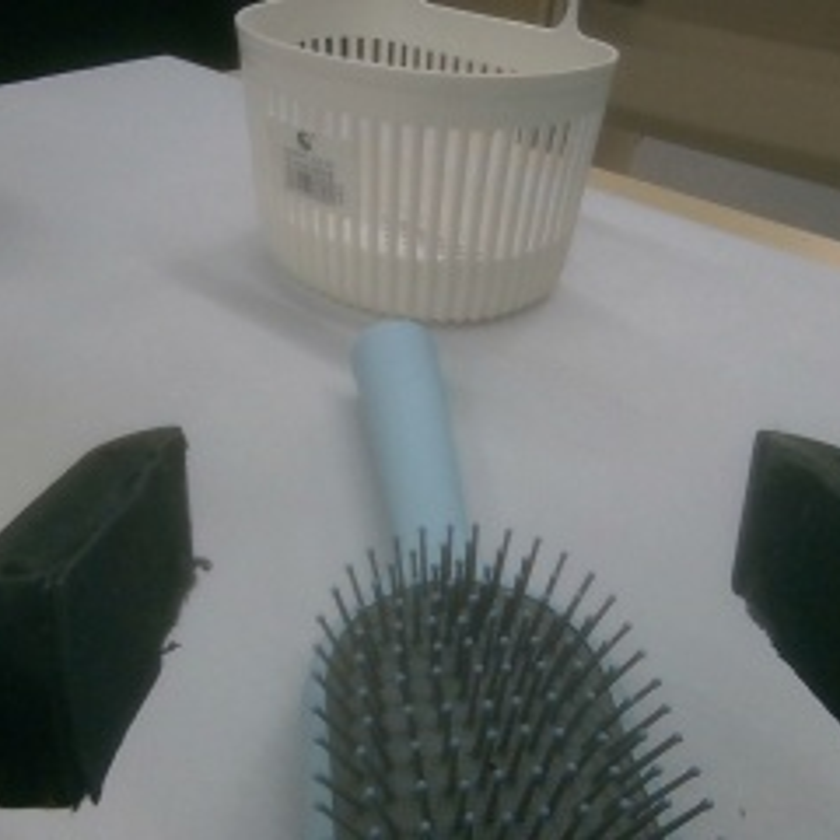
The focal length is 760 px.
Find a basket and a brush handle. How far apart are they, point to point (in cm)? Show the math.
Basket: pixel (428, 106), depth ≈ 25.8 cm
Brush handle: pixel (397, 376), depth ≈ 25.0 cm
Gap across the image ≈ 9.3 cm
Depth gap = 25.8 − 25.0 = 0.8 cm
Distance = √(gap across the image² + depth gap²) = √(9.3² + 0.8²) = 9.3 cm
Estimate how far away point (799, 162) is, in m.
1.54
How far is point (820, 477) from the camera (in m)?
0.08
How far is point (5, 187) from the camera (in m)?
0.41
